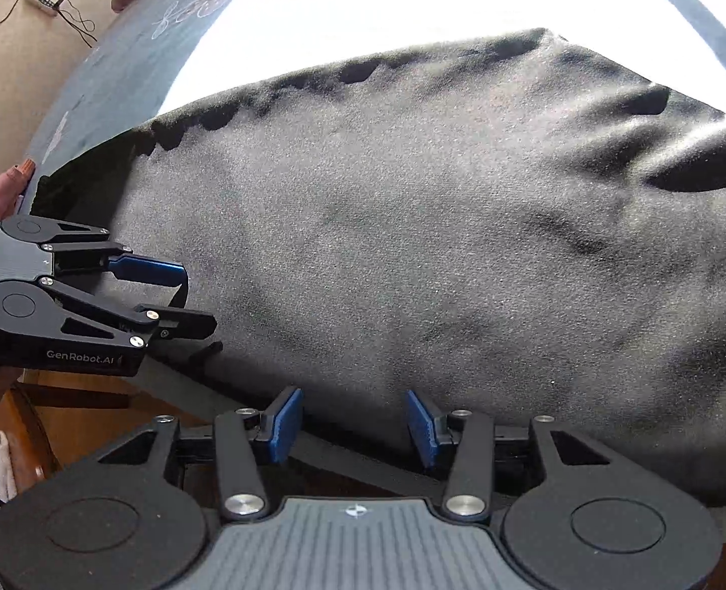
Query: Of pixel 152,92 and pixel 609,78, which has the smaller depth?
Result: pixel 609,78
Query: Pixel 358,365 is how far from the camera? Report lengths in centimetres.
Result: 19.1
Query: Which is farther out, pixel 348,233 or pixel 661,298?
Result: pixel 348,233
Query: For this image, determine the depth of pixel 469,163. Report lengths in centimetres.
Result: 19.9
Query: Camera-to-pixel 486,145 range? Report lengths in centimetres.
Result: 19.8
